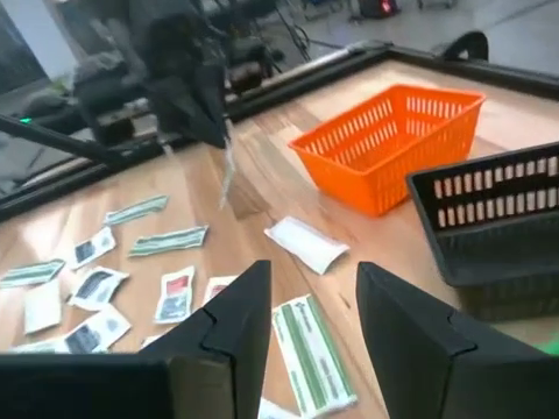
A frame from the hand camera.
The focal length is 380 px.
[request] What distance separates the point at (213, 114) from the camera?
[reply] 33.9 cm.
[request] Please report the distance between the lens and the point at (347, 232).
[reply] 33.1 cm.
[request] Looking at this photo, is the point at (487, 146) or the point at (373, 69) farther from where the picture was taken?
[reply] The point at (373, 69).
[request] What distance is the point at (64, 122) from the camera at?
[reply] 85.1 cm.
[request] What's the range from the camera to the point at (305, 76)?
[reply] 69.2 cm.
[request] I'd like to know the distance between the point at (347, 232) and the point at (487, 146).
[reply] 17.2 cm.
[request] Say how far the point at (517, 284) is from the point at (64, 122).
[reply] 92.6 cm.
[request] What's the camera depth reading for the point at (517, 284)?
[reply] 19.6 cm.
